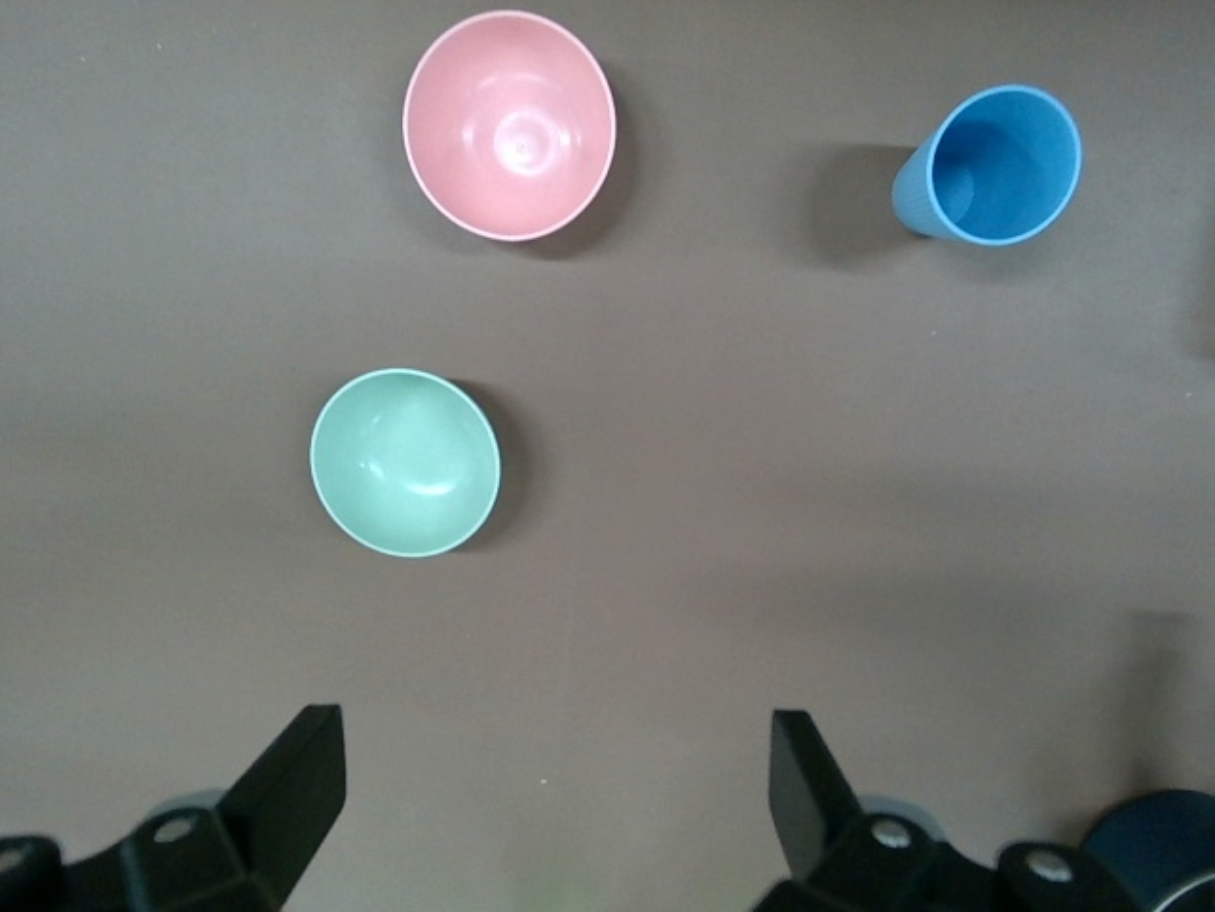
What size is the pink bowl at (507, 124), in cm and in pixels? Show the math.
Actual size ~ 13.6 cm
Edge pixels: (430, 47), (588, 204)
Apparent size = sqrt((588 - 430)**2 + (204 - 47)**2) = 223 px
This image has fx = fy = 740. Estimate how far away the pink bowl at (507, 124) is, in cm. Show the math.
Depth = focal length * actual size / apparent size = 740 * 13.6 / 223 = 45.1 cm
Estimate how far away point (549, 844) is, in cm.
63.5
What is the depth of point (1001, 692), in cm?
57.9
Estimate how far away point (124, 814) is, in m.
0.655
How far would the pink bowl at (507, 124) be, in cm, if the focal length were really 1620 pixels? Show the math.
Depth = focal length * actual size / apparent size = 1620 * 13.6 / 223 = 98.8 cm
